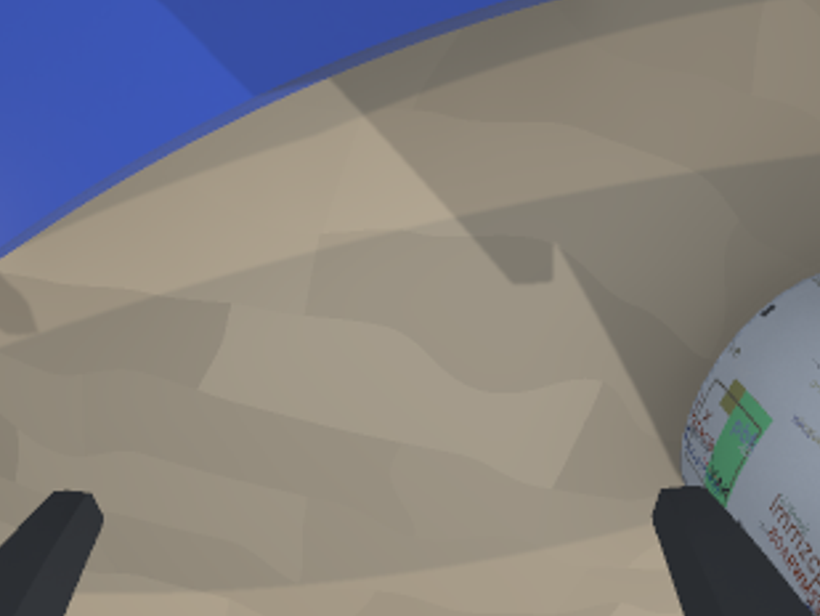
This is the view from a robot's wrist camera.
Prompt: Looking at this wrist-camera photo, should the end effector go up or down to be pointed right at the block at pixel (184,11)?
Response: up

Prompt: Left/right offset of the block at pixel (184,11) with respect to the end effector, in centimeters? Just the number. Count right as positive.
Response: -1.4

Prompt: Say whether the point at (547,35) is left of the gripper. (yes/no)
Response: no

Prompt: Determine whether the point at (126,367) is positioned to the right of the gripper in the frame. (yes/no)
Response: no

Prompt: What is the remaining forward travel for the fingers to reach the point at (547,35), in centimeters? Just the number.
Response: 3.5

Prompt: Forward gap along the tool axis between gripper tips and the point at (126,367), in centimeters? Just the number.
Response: 2.8

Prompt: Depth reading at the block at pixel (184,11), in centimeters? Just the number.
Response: 4.4

